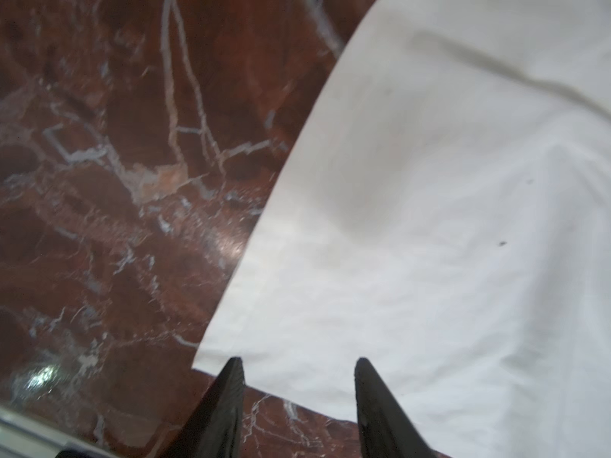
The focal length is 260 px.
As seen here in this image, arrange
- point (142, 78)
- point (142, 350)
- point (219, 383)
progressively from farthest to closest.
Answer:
1. point (142, 350)
2. point (142, 78)
3. point (219, 383)

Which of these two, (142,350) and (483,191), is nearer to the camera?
(483,191)

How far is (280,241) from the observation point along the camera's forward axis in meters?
0.144

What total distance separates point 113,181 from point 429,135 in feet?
0.542

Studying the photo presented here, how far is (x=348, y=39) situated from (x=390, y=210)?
7.8 centimetres

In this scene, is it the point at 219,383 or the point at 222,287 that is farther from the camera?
the point at 222,287

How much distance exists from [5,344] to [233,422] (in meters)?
0.208

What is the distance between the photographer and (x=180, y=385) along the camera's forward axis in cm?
17.9

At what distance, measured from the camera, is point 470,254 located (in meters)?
0.141

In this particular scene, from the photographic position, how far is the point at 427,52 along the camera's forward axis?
115mm

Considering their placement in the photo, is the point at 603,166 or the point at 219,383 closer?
the point at 219,383

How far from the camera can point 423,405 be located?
6.84 inches

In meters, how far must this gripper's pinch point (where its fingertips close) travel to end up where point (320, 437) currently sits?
0.131

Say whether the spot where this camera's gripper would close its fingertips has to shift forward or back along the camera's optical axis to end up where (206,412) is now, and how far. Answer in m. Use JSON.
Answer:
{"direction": "back", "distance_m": 0.025}

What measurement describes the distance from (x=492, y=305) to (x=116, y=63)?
23.0 cm

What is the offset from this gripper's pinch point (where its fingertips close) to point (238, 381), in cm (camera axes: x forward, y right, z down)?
(-0.6, -2.1, -0.1)

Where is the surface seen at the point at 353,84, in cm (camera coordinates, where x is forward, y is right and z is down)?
(12.0, 2.2, -6.3)

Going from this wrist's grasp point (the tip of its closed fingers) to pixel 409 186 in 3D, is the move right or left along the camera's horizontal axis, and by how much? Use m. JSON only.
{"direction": "right", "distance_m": 0.055}

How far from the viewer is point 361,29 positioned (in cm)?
11.3

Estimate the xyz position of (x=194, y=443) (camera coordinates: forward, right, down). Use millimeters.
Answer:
(60, -26, 47)

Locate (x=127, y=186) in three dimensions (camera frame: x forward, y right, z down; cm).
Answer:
(13.8, -9.7, -2.2)

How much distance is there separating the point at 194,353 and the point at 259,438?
0.082m

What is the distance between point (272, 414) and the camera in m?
0.183

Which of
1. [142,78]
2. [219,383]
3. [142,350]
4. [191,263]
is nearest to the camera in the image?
[219,383]

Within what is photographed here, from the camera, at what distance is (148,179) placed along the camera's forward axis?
0.448ft

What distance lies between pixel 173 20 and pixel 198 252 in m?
0.106

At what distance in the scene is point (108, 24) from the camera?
0.116 meters
